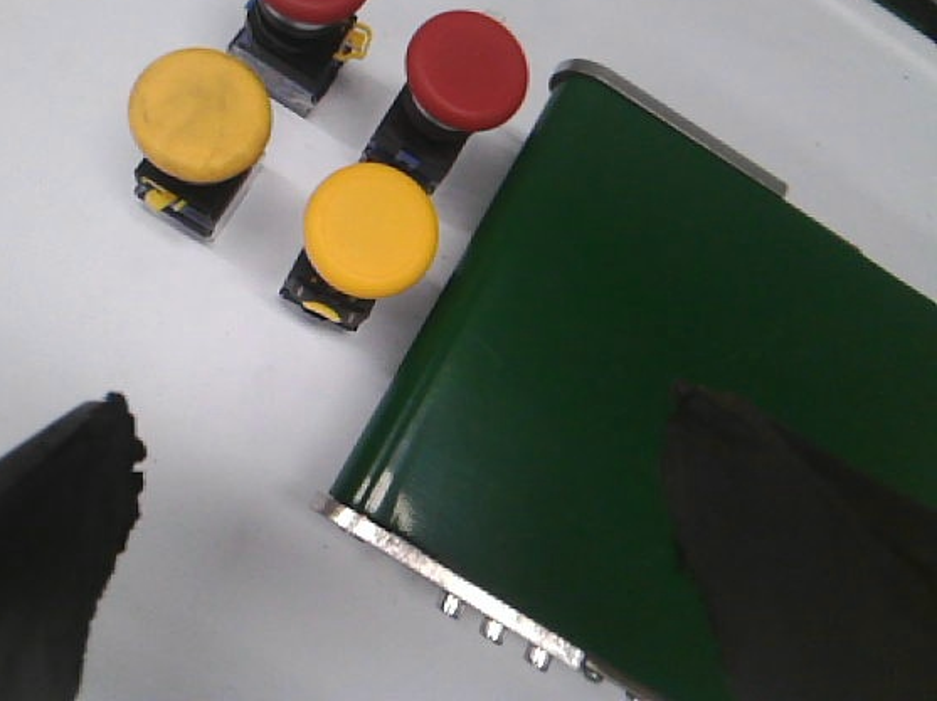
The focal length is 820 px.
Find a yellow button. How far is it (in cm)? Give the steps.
Position in the image: (199, 103)
Edges: (130, 115), (269, 115)
Span in the image = 269 − 130 = 139 px
True span ≈ 3.7 cm
Depth = focal length × true span / span in the image = 820 × 3.7 / 139 = 21.8 cm
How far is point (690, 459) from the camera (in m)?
0.103
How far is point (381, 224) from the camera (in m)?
0.226
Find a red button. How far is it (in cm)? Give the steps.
Position in the image: (468, 74)
Edges: (422, 26), (510, 114)
Span in the image = √((510 − 422)² + (114 − 26)²) = 124 px
True span ≈ 3.7 cm
Depth = focal length × true span / span in the image = 820 × 3.7 / 124 = 24.5 cm
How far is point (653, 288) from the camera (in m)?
0.250
